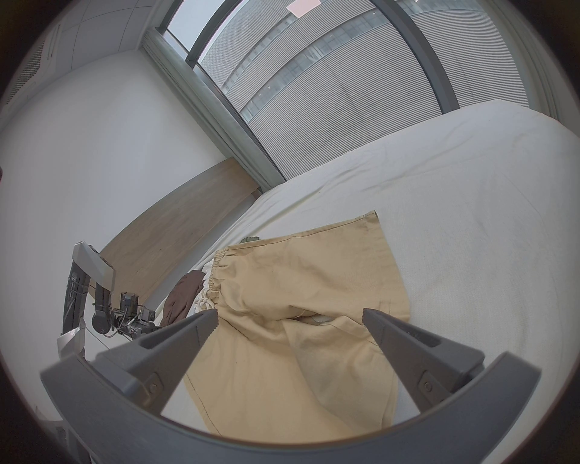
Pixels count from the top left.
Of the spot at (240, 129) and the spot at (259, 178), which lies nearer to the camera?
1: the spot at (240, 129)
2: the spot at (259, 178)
1
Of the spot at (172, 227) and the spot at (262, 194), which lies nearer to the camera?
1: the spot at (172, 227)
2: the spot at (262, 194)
1
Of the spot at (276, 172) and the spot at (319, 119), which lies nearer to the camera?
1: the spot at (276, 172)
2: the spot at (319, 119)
2
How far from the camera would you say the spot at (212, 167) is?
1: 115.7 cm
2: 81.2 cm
1
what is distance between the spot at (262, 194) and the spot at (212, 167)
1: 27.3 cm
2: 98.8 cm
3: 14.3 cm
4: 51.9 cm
4
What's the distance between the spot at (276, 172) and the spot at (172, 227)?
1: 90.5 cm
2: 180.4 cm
1
